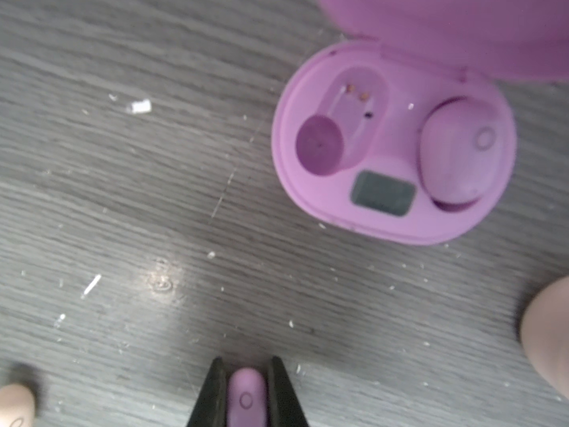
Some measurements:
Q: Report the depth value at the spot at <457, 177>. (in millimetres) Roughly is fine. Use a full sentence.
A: The camera sees the spot at <457, 177> at a depth of 65mm.
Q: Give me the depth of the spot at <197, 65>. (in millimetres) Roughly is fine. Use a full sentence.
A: Looking through the camera, the spot at <197, 65> is about 75mm away.
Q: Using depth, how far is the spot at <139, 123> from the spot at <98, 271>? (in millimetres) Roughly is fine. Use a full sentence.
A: The segment joining the spot at <139, 123> and the spot at <98, 271> has a length of 48mm.
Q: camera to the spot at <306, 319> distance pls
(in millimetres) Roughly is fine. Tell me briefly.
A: The spot at <306, 319> appears at a camera distance of 94mm.
